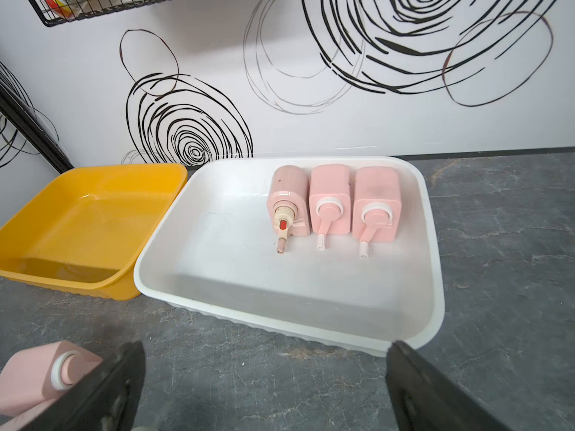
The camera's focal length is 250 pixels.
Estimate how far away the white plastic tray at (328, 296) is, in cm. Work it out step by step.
Physical size ≈ 35.7 cm
Edges: (170, 206), (440, 269)
Size in pixels = √((440 − 170)² + (269 − 206)²) = 277 px
Distance = focal length × physical size ÷ size in pixels = 250 × 35.7 ÷ 277 = 32.2 cm
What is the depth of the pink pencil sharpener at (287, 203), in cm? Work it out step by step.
Physical size ≈ 9.6 cm
Edges: (287, 165), (288, 235)
Size in pixels = √((288 − 287)² + (235 − 165)²) = 70 px
Distance = focal length × physical size ÷ size in pixels = 250 × 9.6 ÷ 70 = 34.3 cm
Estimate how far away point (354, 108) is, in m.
0.455
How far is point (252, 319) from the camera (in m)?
0.249
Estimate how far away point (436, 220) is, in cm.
35.6
